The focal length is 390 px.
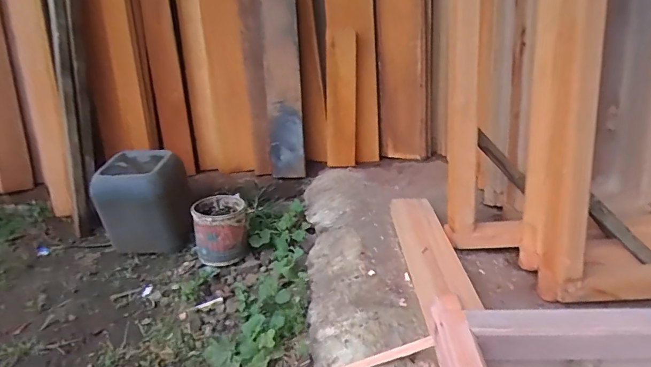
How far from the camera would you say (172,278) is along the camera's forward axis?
50.85 inches

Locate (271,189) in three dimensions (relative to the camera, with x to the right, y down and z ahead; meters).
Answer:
(-0.237, 0.024, 1.691)

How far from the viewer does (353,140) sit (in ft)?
5.838

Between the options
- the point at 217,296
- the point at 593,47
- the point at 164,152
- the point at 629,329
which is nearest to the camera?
the point at 629,329

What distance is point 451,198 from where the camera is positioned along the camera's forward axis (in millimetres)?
1183

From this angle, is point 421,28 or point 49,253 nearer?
point 49,253

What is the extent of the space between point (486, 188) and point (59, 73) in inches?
64.27

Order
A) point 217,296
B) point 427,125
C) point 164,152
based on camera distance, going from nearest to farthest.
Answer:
point 217,296
point 164,152
point 427,125

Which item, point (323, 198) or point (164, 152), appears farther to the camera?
point (323, 198)

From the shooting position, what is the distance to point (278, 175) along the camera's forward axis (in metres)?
1.731

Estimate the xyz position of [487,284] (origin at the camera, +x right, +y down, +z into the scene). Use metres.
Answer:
(0.423, 0.264, 1.015)

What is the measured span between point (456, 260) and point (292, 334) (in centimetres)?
46.7

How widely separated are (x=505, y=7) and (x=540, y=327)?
3.191 ft

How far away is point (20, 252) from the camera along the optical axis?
4.712 feet

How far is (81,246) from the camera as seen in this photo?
1.483 m

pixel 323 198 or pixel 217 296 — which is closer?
pixel 217 296

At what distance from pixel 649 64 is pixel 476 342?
42.44 inches

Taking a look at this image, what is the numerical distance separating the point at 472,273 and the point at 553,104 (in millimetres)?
477

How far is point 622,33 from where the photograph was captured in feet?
4.140

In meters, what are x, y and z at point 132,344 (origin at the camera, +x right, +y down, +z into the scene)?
(-0.513, 0.428, 1.033)

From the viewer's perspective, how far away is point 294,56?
1682mm

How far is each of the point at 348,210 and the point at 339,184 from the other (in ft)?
0.814

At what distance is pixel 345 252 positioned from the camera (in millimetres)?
1188
